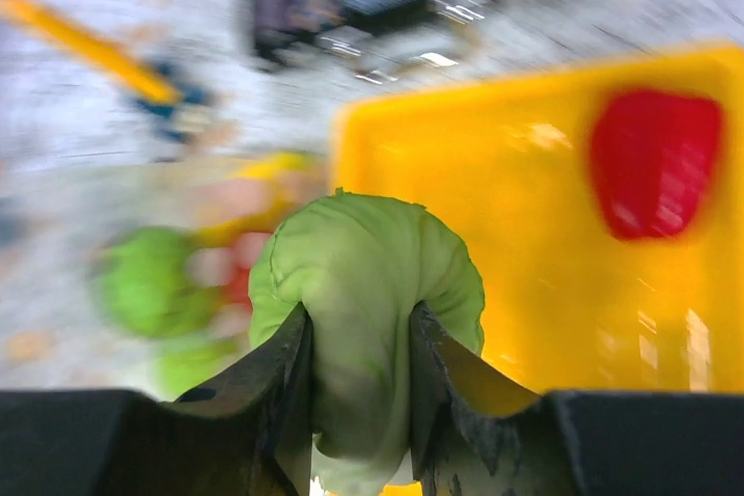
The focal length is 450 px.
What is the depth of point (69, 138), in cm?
56.7
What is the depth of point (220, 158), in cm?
46.0
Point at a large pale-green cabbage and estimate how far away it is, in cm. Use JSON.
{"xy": [362, 256], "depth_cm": 12.6}
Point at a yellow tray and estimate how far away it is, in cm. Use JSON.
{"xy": [612, 313], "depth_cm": 30.2}
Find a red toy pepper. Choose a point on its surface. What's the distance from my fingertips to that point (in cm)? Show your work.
Where the fingertips would meet: at (362, 307), depth: about 14.9 cm
Red toy pepper: at (656, 143), depth: about 24.8 cm
Forward = object depth - fingertip depth = 24.8 - 14.9 = 9.9 cm
Right of the fingertips: about 16.3 cm
Down from the fingertips: about -7.9 cm
Total distance = sqrt(forward^2 + right^2 + down^2) = sqrt(9.9^2 + 16.3^2 + (-7.9)^2) = 20.6 cm
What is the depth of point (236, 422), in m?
0.044
